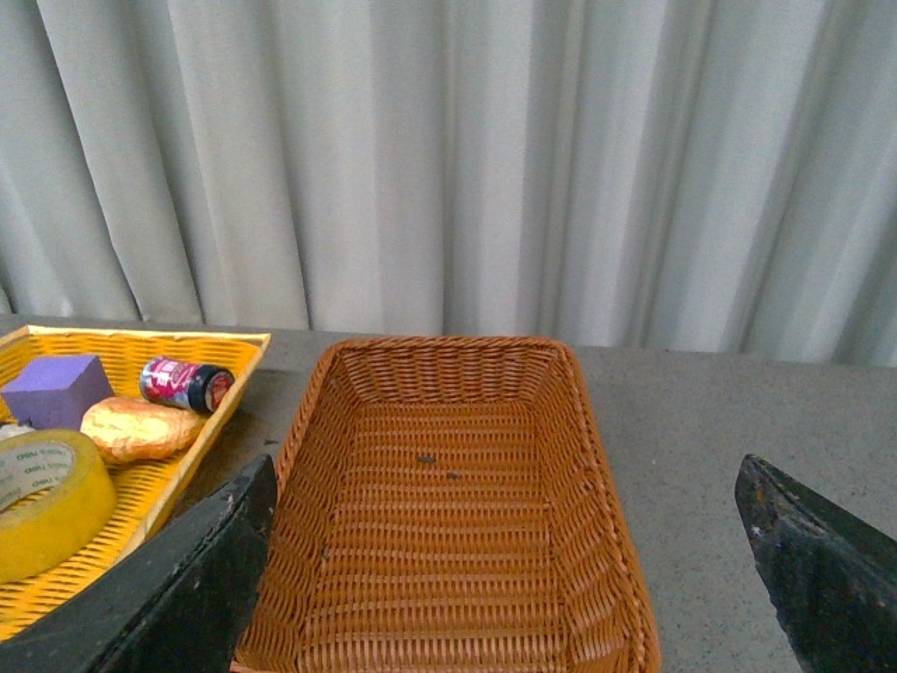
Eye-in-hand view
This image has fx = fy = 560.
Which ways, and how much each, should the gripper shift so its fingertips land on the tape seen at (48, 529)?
left by 290 millimetres; down by 238 millimetres; forward by 194 millimetres
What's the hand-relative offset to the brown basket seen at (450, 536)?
left by 8 millimetres; down by 263 millimetres; forward by 212 millimetres
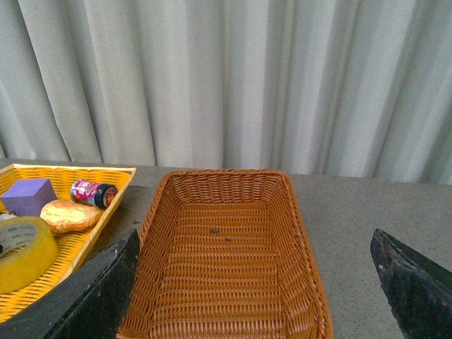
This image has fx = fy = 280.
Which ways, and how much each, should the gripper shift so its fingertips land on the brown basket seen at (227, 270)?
left by 8 millimetres; down by 262 millimetres; forward by 211 millimetres
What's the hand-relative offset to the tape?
left by 293 millimetres; down by 238 millimetres; forward by 192 millimetres
